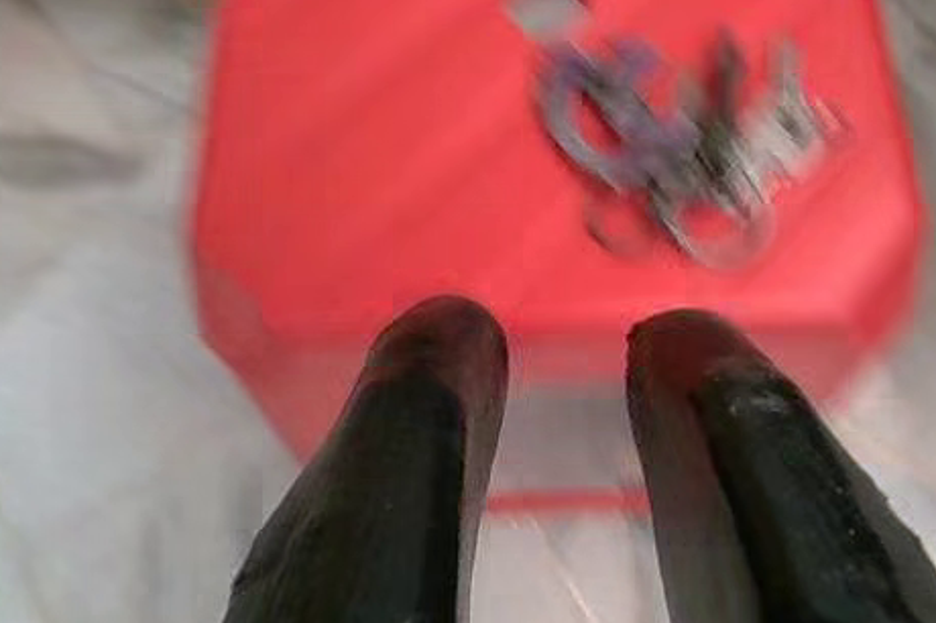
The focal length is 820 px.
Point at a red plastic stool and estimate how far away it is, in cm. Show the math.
Pixel: (403, 98)
Edges: (204, 134), (908, 134)
Span in pixels = 908 - 204 = 704 px
Real span: about 25.1 cm
Distance from the camera = focal length * real span / span in pixels = 820 * 25.1 / 704 = 29.2 cm
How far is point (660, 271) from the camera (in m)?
0.269
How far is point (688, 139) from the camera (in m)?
0.283
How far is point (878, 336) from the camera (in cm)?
27.5
